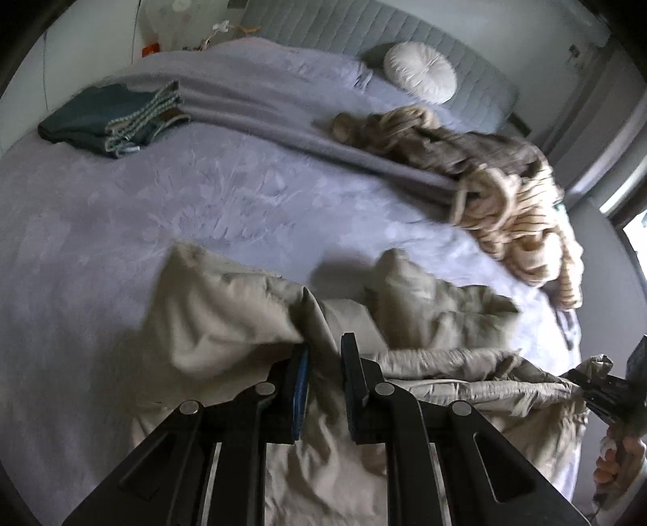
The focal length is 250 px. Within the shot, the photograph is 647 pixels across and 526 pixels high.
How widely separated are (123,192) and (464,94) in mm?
1505

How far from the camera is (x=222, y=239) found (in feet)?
0.877

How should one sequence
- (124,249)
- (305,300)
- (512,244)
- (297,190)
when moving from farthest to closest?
(512,244) → (297,190) → (124,249) → (305,300)

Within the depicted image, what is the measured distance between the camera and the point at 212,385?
119 millimetres

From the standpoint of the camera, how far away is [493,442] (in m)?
0.045

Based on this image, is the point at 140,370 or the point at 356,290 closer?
the point at 140,370

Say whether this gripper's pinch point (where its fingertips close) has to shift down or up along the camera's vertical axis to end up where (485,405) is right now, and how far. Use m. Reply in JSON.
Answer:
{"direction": "down", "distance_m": 0.057}

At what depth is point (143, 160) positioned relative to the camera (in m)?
0.285

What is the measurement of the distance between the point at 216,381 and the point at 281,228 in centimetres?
22.0

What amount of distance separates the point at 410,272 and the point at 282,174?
0.802 feet

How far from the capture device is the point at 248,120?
1.285ft

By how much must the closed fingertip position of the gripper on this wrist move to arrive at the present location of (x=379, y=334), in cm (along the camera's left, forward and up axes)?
(-5.4, 11.2, -2.4)

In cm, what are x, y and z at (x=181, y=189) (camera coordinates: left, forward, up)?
(19.5, 28.2, 11.6)

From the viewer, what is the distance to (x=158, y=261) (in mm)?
224

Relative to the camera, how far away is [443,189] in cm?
41.9

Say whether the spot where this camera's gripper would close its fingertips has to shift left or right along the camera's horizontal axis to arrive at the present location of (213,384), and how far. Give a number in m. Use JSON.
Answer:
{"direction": "left", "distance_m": 0.062}

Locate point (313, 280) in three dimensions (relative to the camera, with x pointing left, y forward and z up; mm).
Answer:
(15, 283, -6)

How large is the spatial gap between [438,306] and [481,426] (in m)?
0.218

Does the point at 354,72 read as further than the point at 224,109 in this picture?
Yes

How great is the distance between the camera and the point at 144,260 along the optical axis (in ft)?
0.712

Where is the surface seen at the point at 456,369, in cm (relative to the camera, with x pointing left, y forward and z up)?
(-9.1, 14.9, -6.6)

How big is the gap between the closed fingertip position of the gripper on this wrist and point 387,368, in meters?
0.053

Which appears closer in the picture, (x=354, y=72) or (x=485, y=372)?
(x=485, y=372)

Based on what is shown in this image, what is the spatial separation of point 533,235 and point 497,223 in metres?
0.156

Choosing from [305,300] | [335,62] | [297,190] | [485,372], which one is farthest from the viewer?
[335,62]

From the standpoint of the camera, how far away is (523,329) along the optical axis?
372 mm

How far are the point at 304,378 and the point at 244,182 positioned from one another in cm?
31.5
